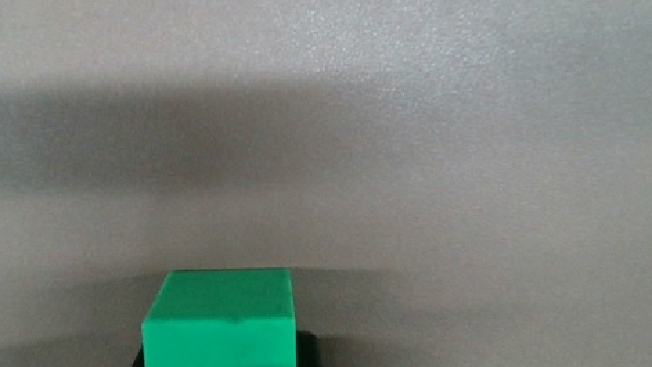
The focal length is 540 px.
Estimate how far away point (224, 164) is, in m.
0.14
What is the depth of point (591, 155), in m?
0.14
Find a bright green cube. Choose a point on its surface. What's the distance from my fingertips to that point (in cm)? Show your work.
Where the fingertips would meet: pixel (231, 363), depth ~ 16.4 cm
Bright green cube: pixel (218, 326), depth ~ 12.1 cm
Ahead = object depth - fingertip depth = 12.1 - 16.4 = -4.3 cm
Right of the fingertips ~ 0.0 cm
Down from the fingertips ~ -2.4 cm
Total distance = sqrt(ahead**2 + right**2 + down**2) = sqrt((-4.3)**2 + 0.0**2 + (-2.4)**2) = 4.9 cm
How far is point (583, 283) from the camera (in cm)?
14.8
